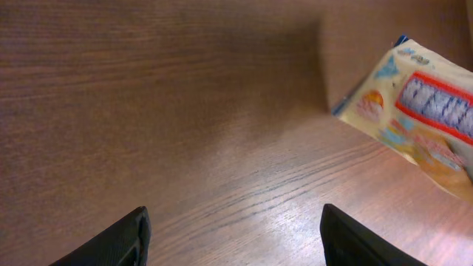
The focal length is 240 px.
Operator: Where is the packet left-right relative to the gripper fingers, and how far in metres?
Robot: 0.192 to the right
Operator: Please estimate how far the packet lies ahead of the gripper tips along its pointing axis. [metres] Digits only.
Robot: 0.182
